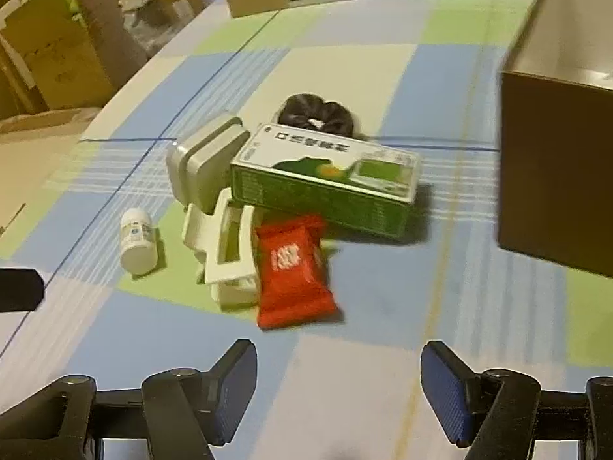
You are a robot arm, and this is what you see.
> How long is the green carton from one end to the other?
I'd put the green carton at 11 cm.
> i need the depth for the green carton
About 29 cm.
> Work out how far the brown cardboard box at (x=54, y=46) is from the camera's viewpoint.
That's 107 cm.
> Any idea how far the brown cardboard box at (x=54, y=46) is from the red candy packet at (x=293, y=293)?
Around 120 cm.
